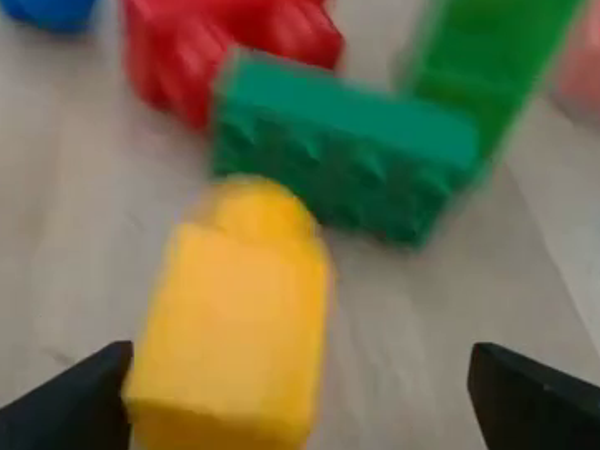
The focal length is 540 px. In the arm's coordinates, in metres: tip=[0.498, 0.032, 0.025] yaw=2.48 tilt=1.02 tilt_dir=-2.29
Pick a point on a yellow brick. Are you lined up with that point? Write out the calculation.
Yellow brick: pixel (227, 331)
Where the gripper would land, going straight down: (309, 365)
Offset right in the picture ≈ -0.018 m
Offset up in the picture ≈ -0.004 m
Picture right, in the arm's axes = (cos(yaw), sin(yaw)) = (cos(2.48), sin(2.48)) = (-0.789, 0.614)
Picture up, in the arm's axes = (-sin(yaw), cos(yaw)) = (-0.614, -0.789)
Move = offset right · picture right + offset up · picture up = -0.018 · (-0.789, 0.614) + (-0.004) · (-0.614, -0.789) = (0.017, -0.008) m
Goal = tip + move = (0.498, 0.032) + (0.017, -0.008) = (0.515, 0.024) m
Length of the move = √(0.017² + (-0.008)²) = 0.019 m
Lined up (within 0.02 m)? 0.019 < 0.02, so yes
